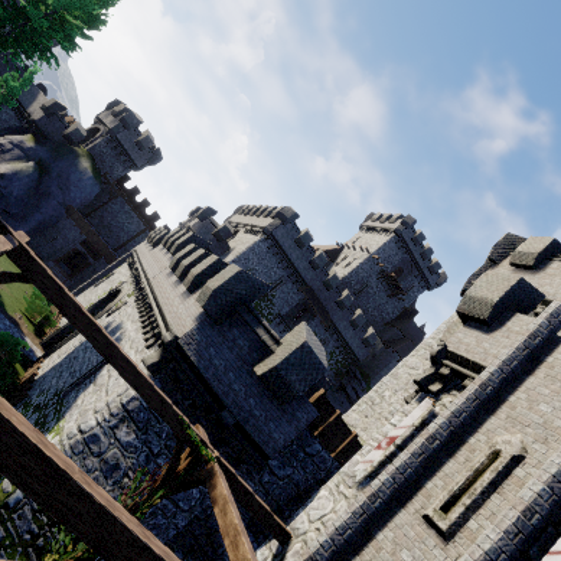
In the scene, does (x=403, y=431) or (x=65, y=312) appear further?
(x=403, y=431)

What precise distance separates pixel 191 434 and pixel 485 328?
872cm

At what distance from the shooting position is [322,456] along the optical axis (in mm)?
16898

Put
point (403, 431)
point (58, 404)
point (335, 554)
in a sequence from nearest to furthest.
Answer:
point (335, 554)
point (403, 431)
point (58, 404)

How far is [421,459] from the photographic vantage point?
11032 millimetres

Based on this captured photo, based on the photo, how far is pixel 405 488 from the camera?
11094mm

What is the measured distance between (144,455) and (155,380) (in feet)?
7.58

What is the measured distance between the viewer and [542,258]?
19.8m

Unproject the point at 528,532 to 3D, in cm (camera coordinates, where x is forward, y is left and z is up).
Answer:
(830, -460, -465)

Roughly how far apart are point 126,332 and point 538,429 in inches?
706

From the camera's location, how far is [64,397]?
19445mm

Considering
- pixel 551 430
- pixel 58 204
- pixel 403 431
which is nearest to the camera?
pixel 551 430

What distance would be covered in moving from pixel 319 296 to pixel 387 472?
41747 millimetres

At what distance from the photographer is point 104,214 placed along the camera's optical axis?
58.5 metres

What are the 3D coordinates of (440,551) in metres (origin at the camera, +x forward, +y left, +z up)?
(9.38, -3.31, -5.54)

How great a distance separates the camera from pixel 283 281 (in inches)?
2020

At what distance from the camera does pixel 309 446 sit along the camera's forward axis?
16659mm

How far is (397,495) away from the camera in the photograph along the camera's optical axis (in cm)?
1092

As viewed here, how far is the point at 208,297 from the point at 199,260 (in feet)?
23.2

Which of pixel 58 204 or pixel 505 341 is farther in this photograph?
pixel 58 204

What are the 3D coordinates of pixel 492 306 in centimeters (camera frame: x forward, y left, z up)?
(1311, -626, -75)

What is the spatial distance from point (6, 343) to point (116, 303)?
6012 mm
